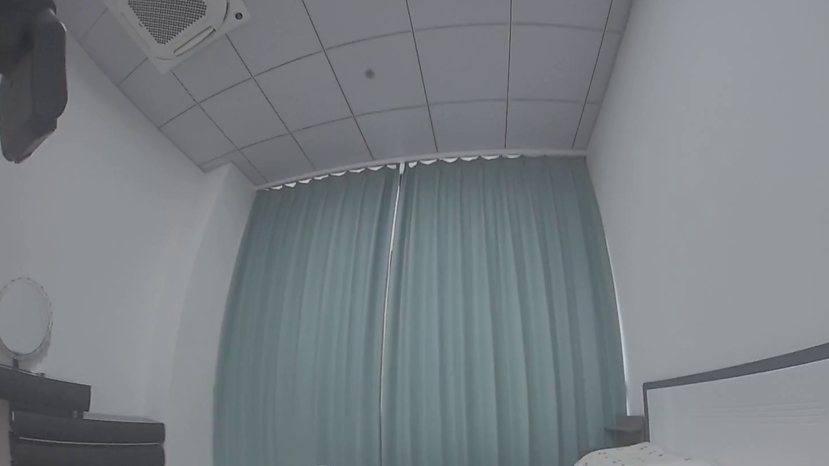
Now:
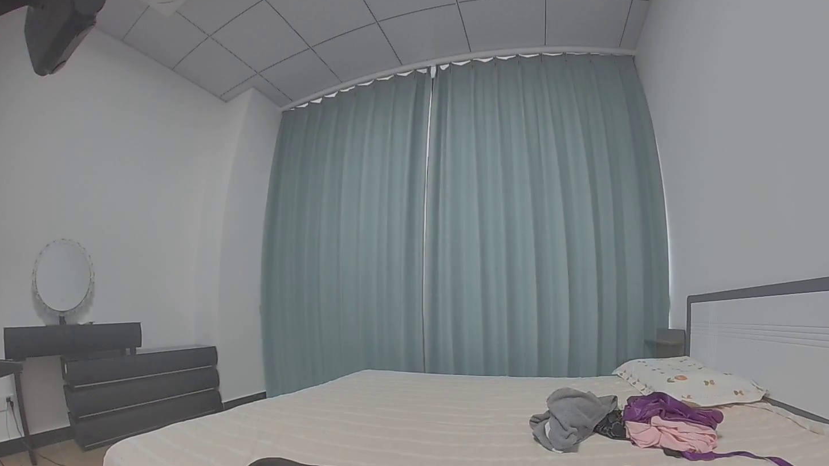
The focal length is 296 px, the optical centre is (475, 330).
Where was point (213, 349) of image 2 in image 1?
[161, 426]
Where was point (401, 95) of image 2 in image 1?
[370, 188]
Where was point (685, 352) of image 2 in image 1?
[645, 438]
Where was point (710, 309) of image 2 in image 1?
[666, 395]
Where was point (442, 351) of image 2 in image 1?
[400, 443]
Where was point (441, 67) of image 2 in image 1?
[409, 164]
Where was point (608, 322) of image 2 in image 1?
[567, 413]
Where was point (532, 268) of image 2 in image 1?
[490, 362]
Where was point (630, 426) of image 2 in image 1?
out of view
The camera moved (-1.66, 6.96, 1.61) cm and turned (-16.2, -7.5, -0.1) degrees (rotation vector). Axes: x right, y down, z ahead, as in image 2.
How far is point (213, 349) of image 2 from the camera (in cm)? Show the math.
Same point in image 1: (161, 426)
Lens distortion: too large to triangulate
Depth ~ 189.8 cm
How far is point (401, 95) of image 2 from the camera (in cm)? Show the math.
Same point in image 1: (370, 188)
Lens distortion: too large to triangulate
Depth ~ 204.0 cm
